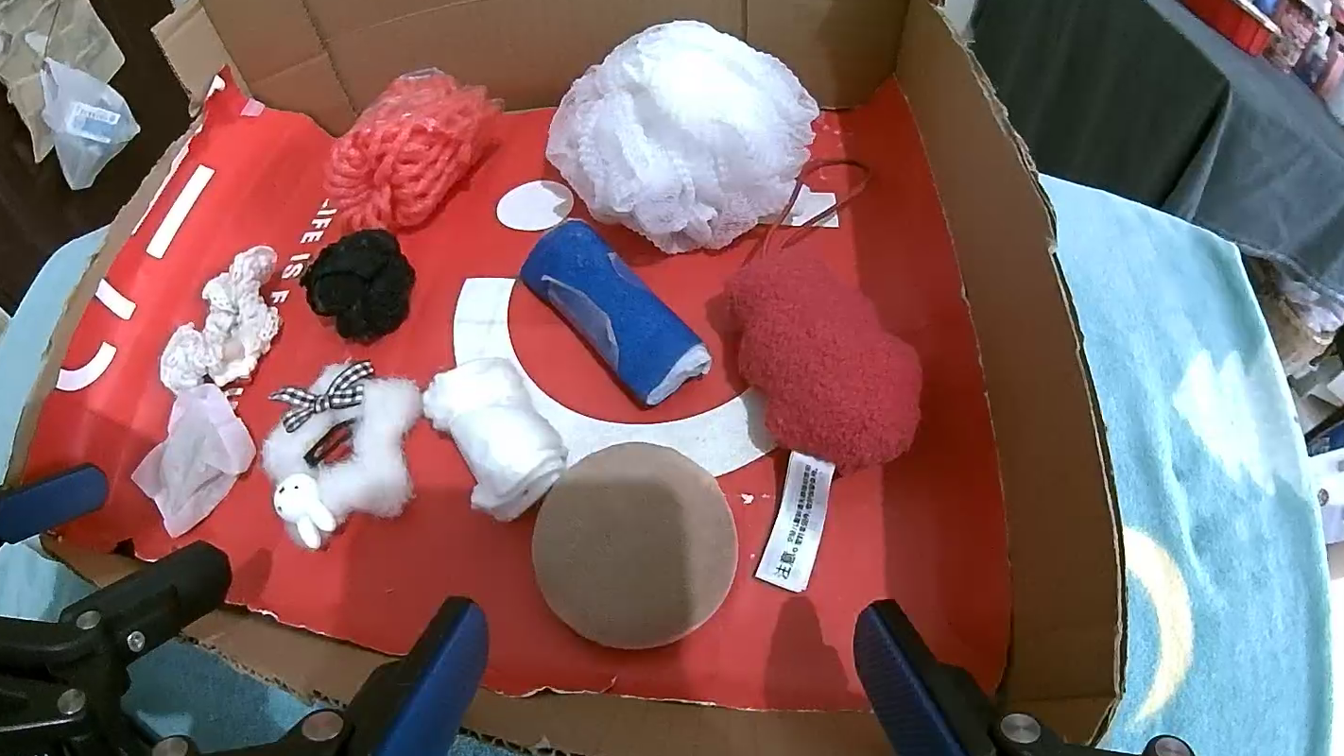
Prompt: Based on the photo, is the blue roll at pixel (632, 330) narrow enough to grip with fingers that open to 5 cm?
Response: yes

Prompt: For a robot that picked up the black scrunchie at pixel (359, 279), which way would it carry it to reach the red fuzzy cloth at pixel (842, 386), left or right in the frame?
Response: right

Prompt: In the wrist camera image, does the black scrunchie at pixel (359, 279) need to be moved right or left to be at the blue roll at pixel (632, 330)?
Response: right

